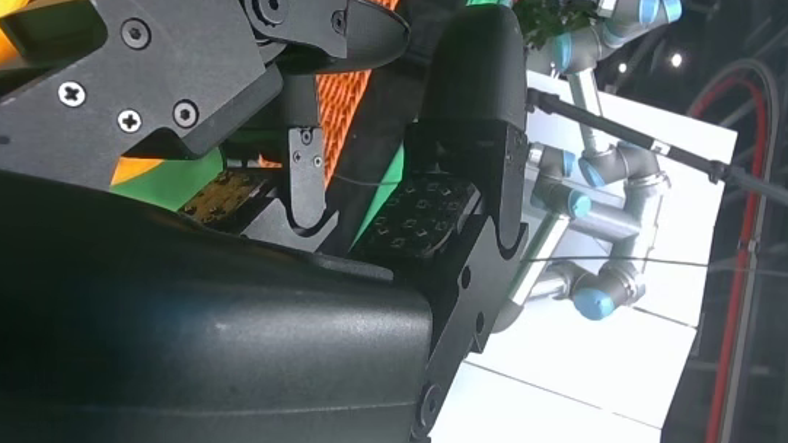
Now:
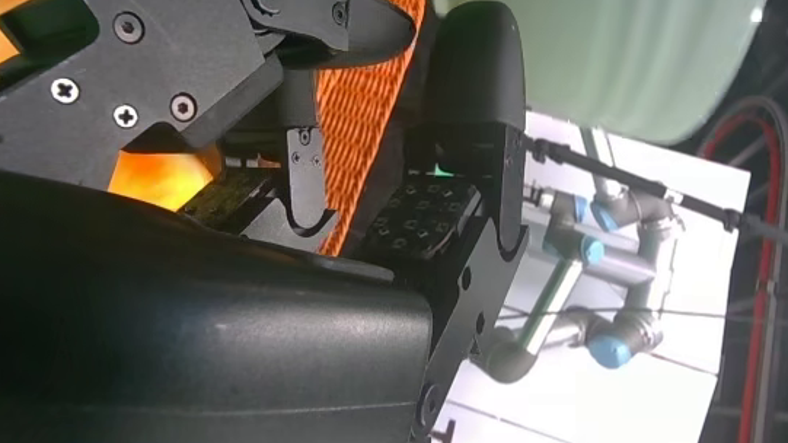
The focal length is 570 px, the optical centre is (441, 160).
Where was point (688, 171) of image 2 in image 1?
[676, 129]
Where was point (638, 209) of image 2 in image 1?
[626, 165]
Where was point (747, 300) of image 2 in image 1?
[728, 261]
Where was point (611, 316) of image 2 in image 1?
[595, 270]
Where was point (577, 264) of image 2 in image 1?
[564, 218]
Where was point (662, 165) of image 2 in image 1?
[650, 119]
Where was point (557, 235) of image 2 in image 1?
[544, 189]
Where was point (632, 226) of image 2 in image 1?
[619, 183]
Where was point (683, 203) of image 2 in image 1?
[670, 154]
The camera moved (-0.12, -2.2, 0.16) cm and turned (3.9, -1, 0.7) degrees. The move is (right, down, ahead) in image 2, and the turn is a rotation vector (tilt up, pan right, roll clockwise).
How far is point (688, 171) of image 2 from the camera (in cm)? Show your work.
Same point in image 1: (676, 129)
Lens distortion: small
Corrected for the turn = (676, 129) rotated by (-3.9, 1, -0.7) degrees = (687, 165)
Shift in y = 165 - 171 = -6 px, too small to triangulate
Depth ≈ 223.8 cm
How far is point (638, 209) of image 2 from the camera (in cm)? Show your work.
Same point in image 1: (626, 165)
Lens distortion: small
Corrected for the turn = (626, 165) rotated by (-3.9, 1, -0.7) degrees = (638, 202)
Shift in y = 202 - 209 = -7 px, too small to triangulate
Depth ≈ 190.7 cm
